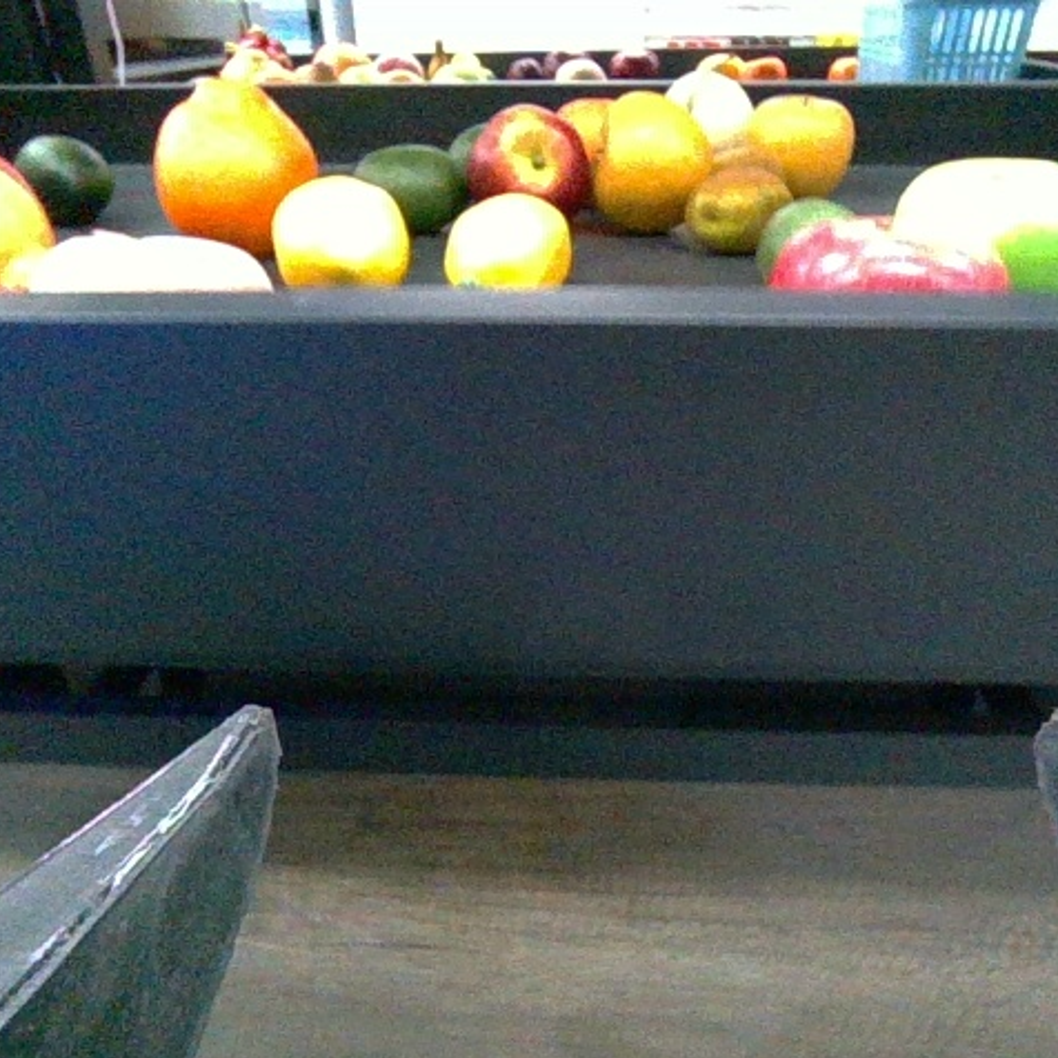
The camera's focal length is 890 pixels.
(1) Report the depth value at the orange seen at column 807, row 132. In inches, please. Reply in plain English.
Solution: The orange seen at column 807, row 132 appears at a camera distance of 24.2 in.
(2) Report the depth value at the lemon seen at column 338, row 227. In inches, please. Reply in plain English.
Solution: The lemon seen at column 338, row 227 appears at a camera distance of 18.2 in.
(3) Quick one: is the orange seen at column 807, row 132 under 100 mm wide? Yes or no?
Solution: yes
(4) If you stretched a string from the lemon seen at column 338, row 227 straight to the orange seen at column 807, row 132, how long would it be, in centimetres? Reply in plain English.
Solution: The direct distance between the lemon seen at column 338, row 227 and the orange seen at column 807, row 132 works out to 34.7 cm.
